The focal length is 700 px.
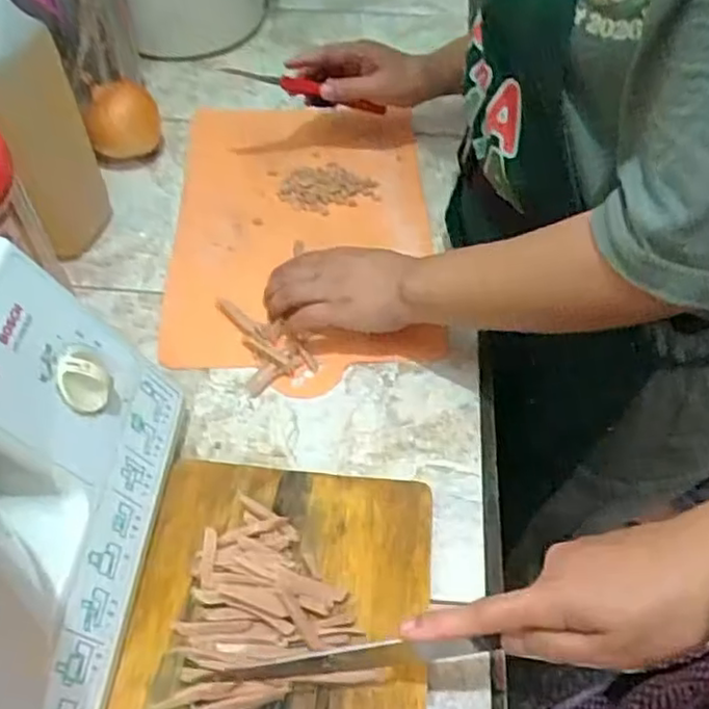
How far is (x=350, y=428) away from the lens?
21.23 inches

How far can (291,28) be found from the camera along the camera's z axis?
0.950 m

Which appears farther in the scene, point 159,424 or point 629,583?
point 159,424

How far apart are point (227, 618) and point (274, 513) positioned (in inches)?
2.97

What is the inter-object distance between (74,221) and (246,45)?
40.2 centimetres

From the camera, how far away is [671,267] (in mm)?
363

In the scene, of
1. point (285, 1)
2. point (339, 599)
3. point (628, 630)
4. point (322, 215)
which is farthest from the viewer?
point (285, 1)

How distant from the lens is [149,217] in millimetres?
684

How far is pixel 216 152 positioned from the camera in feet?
2.481

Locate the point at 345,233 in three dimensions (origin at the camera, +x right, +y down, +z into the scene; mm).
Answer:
(-8, -116, 665)

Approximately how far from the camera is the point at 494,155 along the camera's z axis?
51.7cm

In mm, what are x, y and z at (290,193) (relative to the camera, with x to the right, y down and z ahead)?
(-64, -161, 697)

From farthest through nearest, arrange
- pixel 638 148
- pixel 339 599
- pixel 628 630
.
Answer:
pixel 339 599 → pixel 638 148 → pixel 628 630

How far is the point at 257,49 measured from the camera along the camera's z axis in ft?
2.986

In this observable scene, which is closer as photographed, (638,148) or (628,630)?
(628,630)

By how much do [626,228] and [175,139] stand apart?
1.823 ft

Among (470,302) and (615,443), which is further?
(615,443)

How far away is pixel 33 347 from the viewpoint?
0.406 m

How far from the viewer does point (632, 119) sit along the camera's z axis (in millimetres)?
390

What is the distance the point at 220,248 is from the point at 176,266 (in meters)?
0.045

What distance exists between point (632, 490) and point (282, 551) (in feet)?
1.143

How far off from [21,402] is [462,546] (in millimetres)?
296

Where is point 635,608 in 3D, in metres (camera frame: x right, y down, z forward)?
(0.132, 0.120, 0.328)
